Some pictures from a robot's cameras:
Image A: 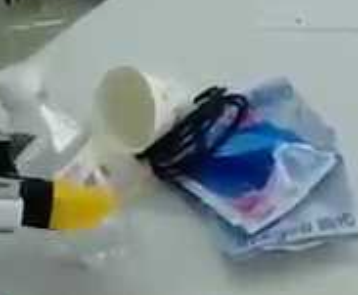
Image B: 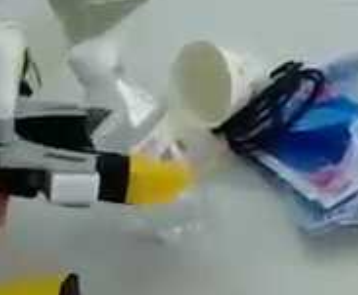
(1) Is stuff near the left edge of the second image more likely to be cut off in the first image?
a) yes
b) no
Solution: a
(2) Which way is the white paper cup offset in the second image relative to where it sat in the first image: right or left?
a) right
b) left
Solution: a
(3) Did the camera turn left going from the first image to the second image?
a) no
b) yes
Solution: b
